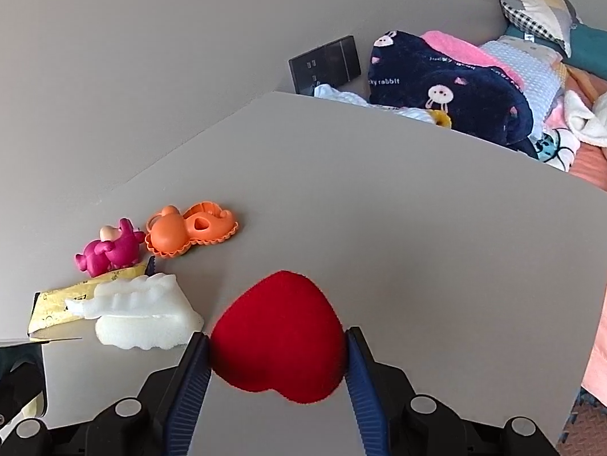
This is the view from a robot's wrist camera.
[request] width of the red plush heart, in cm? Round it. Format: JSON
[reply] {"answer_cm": 4}
